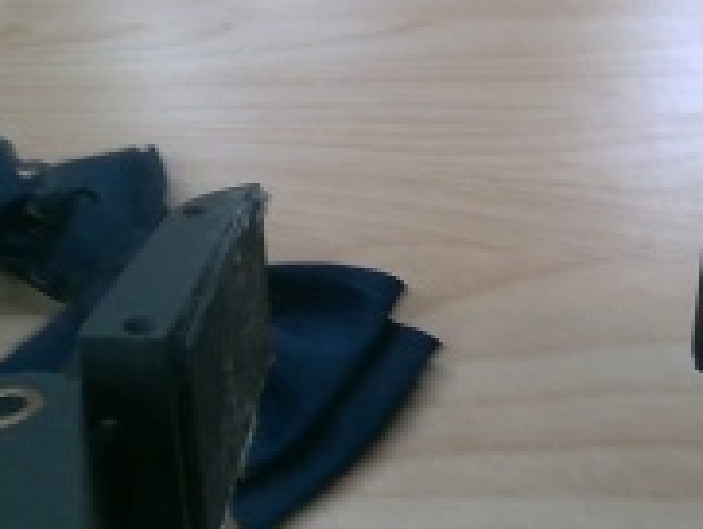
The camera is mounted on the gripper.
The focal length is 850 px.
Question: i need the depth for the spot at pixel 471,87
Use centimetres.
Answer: 23.0 centimetres

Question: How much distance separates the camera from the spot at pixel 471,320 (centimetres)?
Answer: 17.4 centimetres

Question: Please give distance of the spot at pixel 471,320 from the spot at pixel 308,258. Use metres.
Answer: 0.043 metres

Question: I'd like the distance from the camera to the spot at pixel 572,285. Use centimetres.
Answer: 17.5 centimetres

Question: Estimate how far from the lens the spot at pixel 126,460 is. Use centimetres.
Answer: 7.5 centimetres

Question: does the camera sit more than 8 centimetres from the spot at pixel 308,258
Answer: Yes

